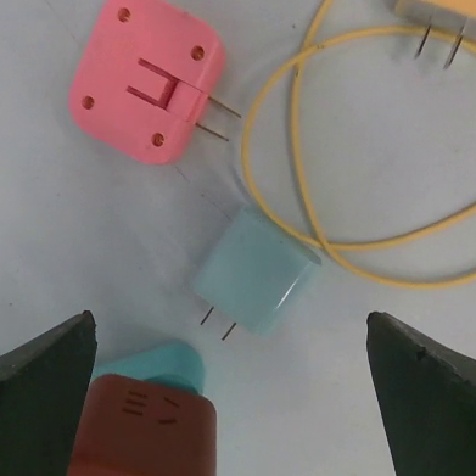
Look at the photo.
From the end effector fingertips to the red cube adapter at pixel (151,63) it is 4.9 inches.
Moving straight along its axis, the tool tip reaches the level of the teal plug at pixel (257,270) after 1.9 inches.
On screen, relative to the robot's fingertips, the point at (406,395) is lower.
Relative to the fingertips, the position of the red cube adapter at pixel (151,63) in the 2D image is higher.
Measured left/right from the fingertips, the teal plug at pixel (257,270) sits 0.5 inches right.
